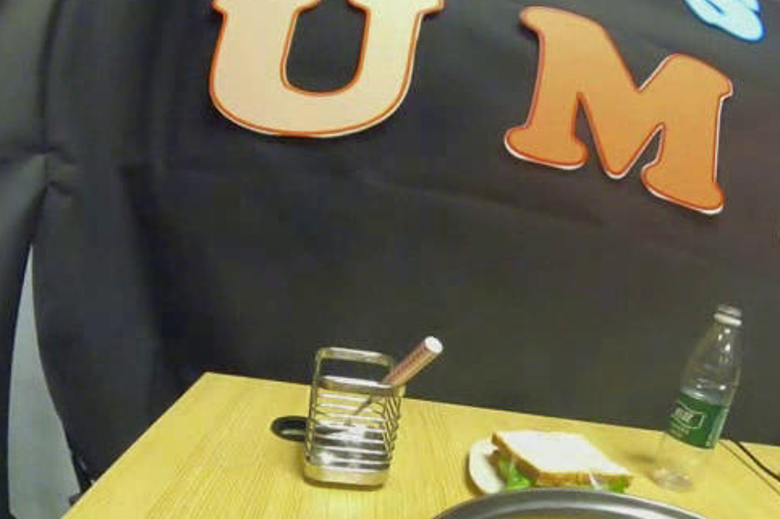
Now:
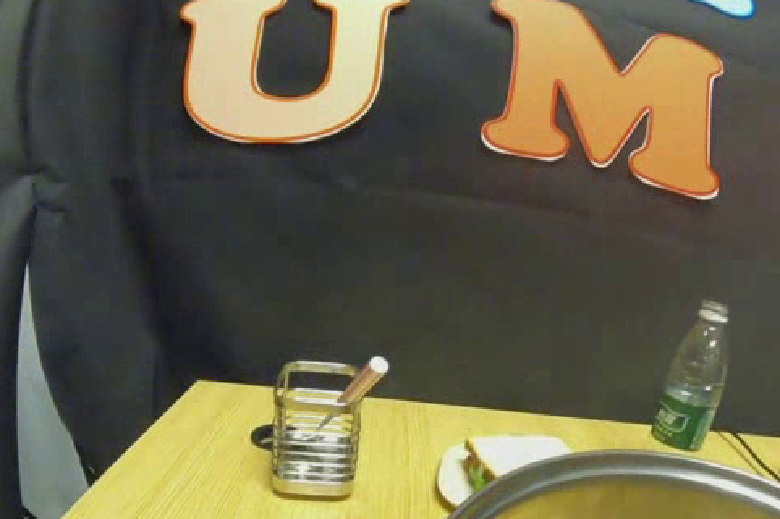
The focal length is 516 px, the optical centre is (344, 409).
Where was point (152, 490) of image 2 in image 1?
[176, 476]
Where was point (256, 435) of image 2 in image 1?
[277, 426]
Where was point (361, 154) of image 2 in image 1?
[385, 153]
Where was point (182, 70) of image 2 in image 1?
[210, 59]
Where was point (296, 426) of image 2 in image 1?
[328, 412]
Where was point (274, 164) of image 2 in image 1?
[297, 158]
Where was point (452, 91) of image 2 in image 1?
[478, 97]
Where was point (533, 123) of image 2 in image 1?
[554, 133]
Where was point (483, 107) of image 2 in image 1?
[507, 114]
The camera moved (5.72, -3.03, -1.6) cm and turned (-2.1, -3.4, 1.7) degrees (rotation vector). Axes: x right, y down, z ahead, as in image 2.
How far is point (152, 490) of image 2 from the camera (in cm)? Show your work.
In image 1: (176, 476)
Lens distortion: too large to triangulate
Estimated depth ≈ 42.3 cm
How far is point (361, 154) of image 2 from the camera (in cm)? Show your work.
In image 1: (385, 153)
Lens distortion: too large to triangulate
Estimated depth ≈ 63.5 cm
